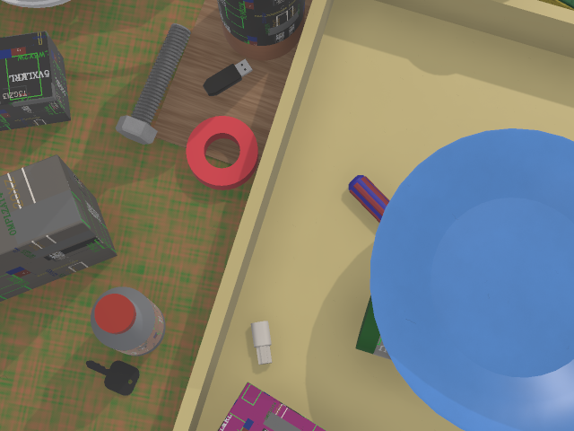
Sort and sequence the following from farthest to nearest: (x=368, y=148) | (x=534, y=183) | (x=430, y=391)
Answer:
(x=368, y=148) → (x=534, y=183) → (x=430, y=391)

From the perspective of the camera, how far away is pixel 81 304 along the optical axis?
3.141 ft

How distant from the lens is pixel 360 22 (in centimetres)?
99.9

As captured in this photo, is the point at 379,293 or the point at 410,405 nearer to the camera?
the point at 379,293

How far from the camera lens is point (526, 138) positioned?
0.90 meters

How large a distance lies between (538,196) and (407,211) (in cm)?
11.7

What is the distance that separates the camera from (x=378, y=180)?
0.97 meters

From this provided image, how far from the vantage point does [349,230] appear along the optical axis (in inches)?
37.92

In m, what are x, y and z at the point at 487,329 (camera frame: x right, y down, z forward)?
(0.161, 0.091, 0.880)

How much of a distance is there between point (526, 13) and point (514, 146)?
0.12 metres

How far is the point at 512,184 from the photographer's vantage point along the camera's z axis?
0.90 metres

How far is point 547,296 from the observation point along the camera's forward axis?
0.89 metres

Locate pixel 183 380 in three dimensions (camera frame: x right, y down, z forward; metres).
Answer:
(-0.090, 0.142, 0.945)

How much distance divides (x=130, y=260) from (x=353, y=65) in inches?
10.51

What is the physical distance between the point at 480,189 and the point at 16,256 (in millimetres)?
374

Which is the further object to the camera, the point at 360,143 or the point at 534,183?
the point at 360,143

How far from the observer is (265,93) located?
0.99 m

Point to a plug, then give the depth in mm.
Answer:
(262, 341), 932 mm
